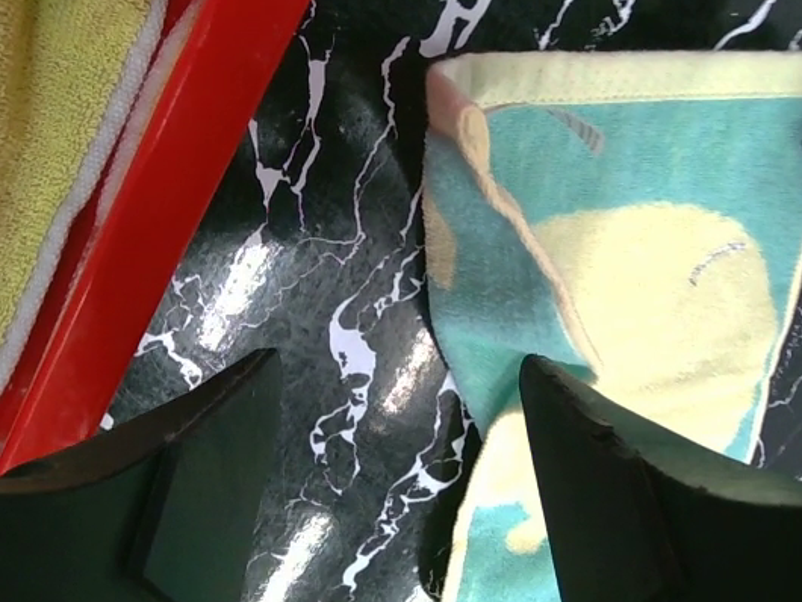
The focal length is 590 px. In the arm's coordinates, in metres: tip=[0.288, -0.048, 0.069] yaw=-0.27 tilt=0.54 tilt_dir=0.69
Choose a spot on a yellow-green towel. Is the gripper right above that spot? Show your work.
Yellow-green towel: pixel (27, 170)
Where the gripper would land: (343, 278)
Error right in the image: about -0.082 m
Error up in the image: about 0.047 m
Image right, in the arm's axes = (cos(yaw), sin(yaw)) = (cos(-0.27), sin(-0.27)) = (0.964, -0.267)
Image up, in the arm's axes = (-sin(yaw), cos(yaw)) = (0.267, 0.964)
Move = error right * image right + error up * image up = -0.082 * (0.964, -0.267) + 0.047 * (0.267, 0.964) = (-0.066, 0.067) m
New position = tip + move = (0.288, -0.048) + (-0.066, 0.067) = (0.222, 0.019) m
Distance to move = sqrt((-0.066)^2 + 0.067^2) = 0.094 m
Lined up (within 0.02 m)? 0.094 >= 0.02, so no
